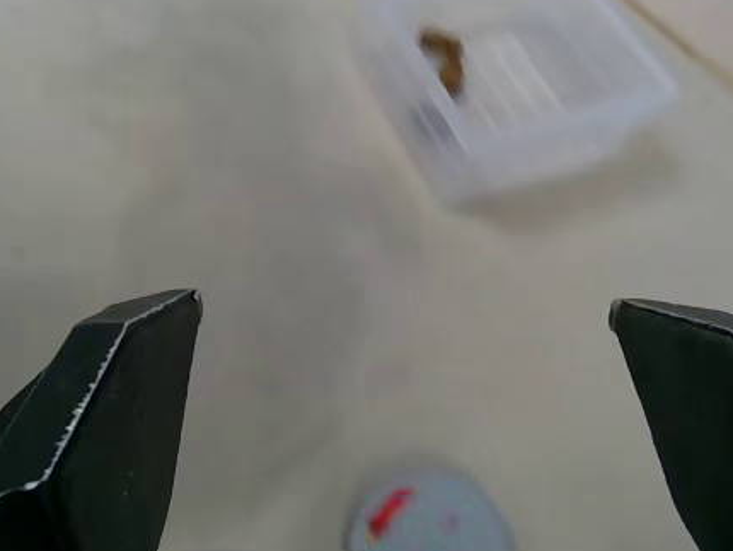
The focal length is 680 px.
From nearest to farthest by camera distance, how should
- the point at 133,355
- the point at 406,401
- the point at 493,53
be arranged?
the point at 133,355
the point at 406,401
the point at 493,53

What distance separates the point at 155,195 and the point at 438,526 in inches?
5.89

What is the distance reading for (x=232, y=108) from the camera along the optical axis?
27.3 centimetres

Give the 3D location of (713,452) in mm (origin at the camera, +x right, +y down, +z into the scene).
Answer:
(41, 21, 81)

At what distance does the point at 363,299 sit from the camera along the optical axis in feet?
0.79

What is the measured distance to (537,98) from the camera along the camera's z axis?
0.31 metres

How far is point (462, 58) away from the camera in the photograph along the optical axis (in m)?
0.31

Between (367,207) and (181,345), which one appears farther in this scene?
(367,207)

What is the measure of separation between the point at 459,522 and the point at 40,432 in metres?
0.17

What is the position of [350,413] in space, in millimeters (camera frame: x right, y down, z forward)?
(-5, 44, 219)

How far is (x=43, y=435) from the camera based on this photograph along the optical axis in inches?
2.42

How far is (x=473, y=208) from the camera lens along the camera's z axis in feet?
0.88

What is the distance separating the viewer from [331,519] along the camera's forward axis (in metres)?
0.20

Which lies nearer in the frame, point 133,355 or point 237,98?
point 133,355

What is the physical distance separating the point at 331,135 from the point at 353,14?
78 mm

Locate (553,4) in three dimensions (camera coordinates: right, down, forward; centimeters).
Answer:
(9.8, -14.2, 34.6)

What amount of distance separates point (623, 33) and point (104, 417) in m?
0.34

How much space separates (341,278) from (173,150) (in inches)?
3.28

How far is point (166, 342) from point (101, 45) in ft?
0.77

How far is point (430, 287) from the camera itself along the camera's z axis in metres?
0.25

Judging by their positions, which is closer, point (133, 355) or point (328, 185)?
point (133, 355)

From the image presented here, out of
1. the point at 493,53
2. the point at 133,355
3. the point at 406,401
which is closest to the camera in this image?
the point at 133,355

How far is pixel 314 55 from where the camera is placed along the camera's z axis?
29.7cm
